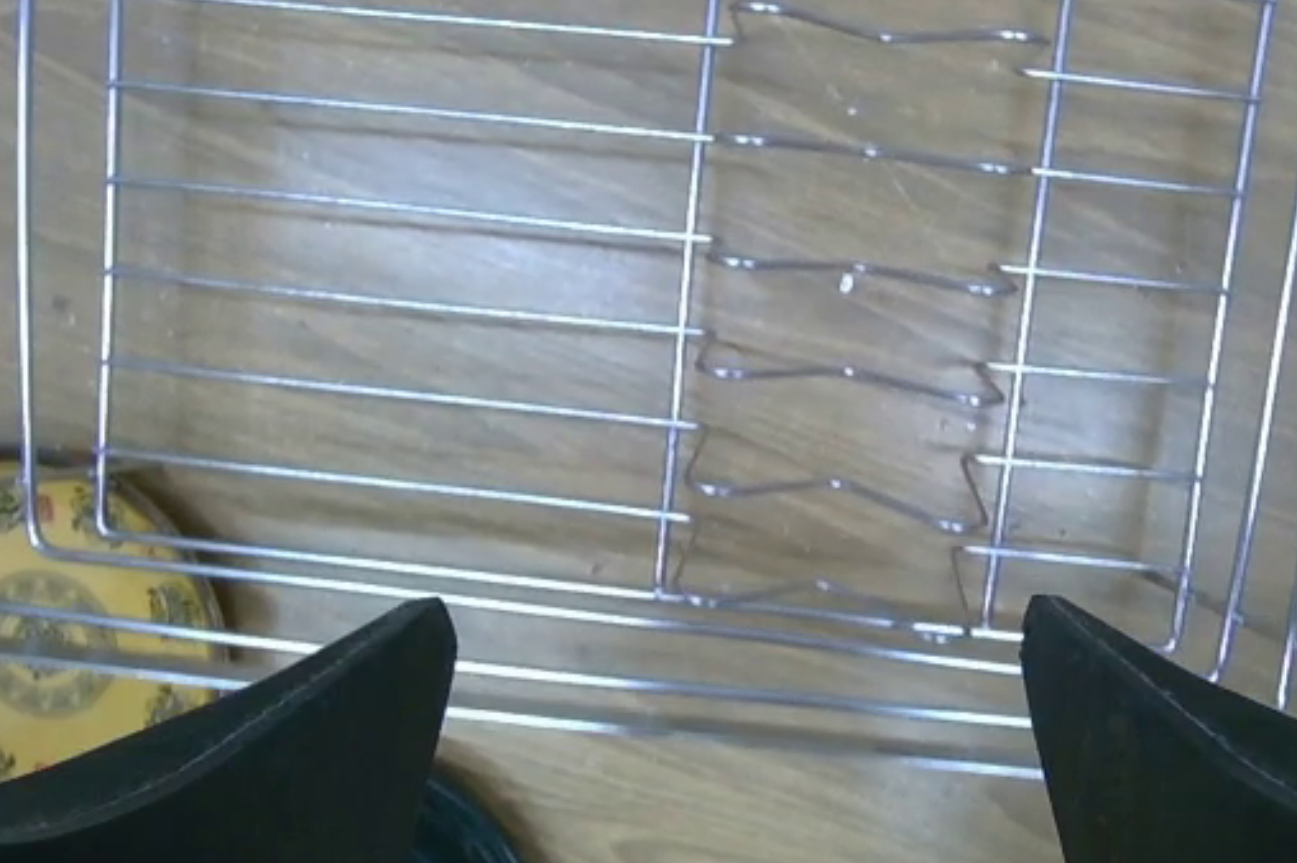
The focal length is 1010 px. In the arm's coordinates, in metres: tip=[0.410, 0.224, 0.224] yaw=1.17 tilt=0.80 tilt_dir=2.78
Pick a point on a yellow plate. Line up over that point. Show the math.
Yellow plate: at (19, 716)
Spot straight below the gripper: (778, 504)
Error right in the picture ≈ -0.284 m
Error up in the picture ≈ -0.077 m
Picture right, in the arm's axes = (cos(yaw), sin(yaw)) = (cos(1.17), sin(1.17)) = (0.390, 0.921)
Picture up, in the arm's axes = (-sin(yaw), cos(yaw)) = (-0.921, 0.390)
Move = error right * picture right + error up * picture up = -0.284 * (0.390, 0.921) + (-0.077) * (-0.921, 0.390) = (-0.040, -0.292) m
Goal = tip + move = (0.410, 0.224) + (-0.040, -0.292) = (0.370, -0.068) m
Distance to move = sqrt((-0.040)^2 + (-0.292)^2) = 0.295 m
Already lined up (within 0.02 m)? 0.295 >= 0.02, so no
